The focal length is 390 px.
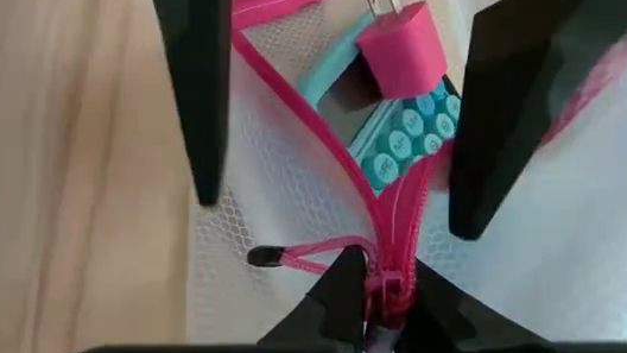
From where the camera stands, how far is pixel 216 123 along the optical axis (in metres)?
0.09

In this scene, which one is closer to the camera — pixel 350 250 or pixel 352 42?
pixel 350 250

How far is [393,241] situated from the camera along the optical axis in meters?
0.09

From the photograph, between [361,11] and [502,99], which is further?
[361,11]

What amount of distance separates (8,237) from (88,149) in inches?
1.68

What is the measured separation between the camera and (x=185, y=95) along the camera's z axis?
0.09 m

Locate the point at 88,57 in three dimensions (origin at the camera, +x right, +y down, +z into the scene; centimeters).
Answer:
(-9.7, -5.1, 17.2)

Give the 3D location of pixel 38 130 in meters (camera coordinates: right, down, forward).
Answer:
(-0.108, -0.018, 0.157)

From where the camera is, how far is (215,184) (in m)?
0.09

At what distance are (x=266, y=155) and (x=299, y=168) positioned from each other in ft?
0.06

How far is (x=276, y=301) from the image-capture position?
0.598 feet

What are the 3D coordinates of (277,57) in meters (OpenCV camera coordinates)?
(-0.020, -0.066, 0.218)

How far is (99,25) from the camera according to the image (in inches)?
7.00

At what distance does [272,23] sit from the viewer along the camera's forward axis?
0.22 metres

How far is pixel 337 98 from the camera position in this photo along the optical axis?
229 mm

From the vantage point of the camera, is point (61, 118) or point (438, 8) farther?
point (438, 8)

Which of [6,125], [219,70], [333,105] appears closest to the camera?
[219,70]

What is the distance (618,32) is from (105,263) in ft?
0.59

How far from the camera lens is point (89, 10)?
6.99 inches

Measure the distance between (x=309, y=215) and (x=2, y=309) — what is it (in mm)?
121

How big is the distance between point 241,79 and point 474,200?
5.42 inches

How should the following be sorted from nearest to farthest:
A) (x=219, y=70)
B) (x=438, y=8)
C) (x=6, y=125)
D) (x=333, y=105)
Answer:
1. (x=219, y=70)
2. (x=6, y=125)
3. (x=333, y=105)
4. (x=438, y=8)

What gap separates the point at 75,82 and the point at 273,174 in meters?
0.09
